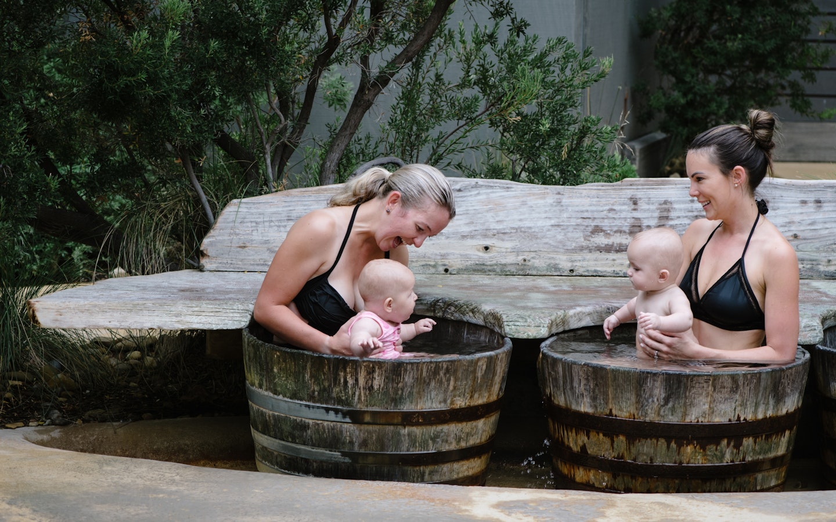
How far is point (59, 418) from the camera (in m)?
4.328
